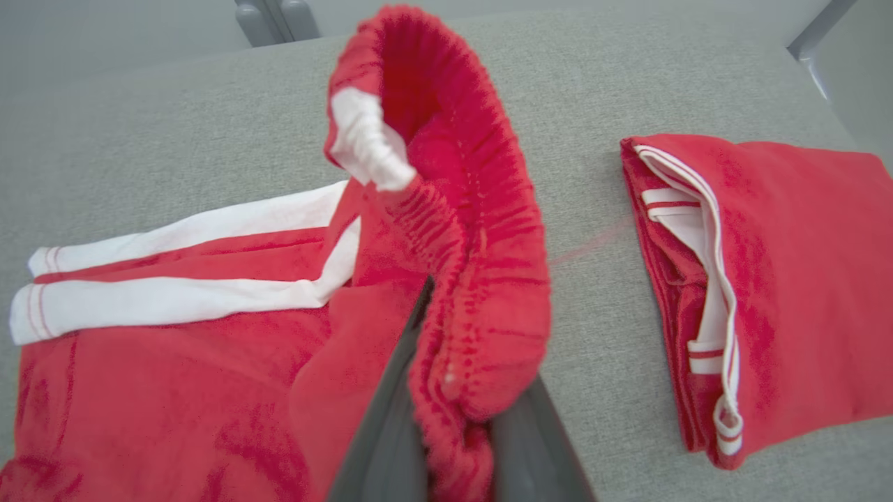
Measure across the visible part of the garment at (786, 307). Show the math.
Real size ≈ 16.0 cm
Endpoints: (750, 143), (814, 430)
Size in the image = sqrt((814 - 750)^2 + (430 - 143)^2) = 294 px
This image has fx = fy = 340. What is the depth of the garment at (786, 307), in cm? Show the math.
Distance = focal length * real size / size in the image = 340 * 16.0 / 294 = 18.5 cm
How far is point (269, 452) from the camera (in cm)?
15.6
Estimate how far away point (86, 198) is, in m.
0.217
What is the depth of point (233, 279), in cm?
18.2
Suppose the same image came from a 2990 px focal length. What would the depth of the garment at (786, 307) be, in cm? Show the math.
Distance = focal length * real size / size in the image = 2990 * 16.0 / 294 = 162.7 cm
